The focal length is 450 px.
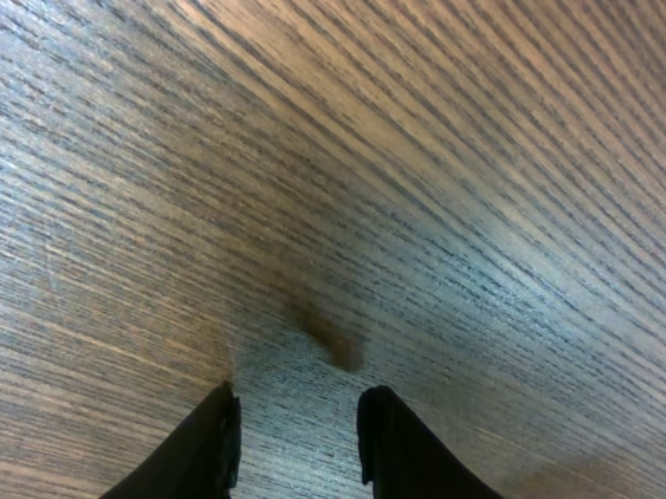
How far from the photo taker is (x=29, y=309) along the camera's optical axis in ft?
0.259

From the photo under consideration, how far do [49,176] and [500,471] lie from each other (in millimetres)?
135

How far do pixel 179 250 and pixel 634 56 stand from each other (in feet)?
0.317

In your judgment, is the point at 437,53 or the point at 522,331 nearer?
the point at 437,53

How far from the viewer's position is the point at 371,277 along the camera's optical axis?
3.75 inches

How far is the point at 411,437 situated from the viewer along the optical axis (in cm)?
7.0

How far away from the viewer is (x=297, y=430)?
10.6 centimetres

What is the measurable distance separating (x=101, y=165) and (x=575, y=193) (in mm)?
95

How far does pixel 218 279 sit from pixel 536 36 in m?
0.075

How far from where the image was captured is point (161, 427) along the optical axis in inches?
3.78

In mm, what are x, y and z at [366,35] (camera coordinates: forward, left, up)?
(77, -6, 37)

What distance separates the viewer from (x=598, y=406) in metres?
0.131

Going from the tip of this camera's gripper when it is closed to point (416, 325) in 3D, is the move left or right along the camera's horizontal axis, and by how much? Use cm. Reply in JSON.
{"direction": "right", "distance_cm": 2.5}

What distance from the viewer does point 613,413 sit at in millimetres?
134

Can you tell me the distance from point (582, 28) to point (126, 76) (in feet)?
0.271

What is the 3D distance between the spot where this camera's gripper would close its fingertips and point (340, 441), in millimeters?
22

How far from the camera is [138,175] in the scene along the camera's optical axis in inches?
2.98

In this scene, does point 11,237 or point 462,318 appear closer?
point 11,237

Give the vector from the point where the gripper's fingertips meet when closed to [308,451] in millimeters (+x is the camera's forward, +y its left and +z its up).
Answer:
(14, -1, -15)

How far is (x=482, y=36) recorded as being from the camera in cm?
8.3

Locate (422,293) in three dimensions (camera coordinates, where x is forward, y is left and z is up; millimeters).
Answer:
(100, -19, -10)

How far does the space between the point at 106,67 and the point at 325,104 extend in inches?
1.42

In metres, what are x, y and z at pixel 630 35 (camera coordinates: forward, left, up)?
(0.090, -0.058, 0.042)

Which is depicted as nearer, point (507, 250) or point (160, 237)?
point (160, 237)

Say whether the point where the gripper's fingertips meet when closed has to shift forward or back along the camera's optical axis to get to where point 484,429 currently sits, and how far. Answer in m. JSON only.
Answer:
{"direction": "forward", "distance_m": 0.027}
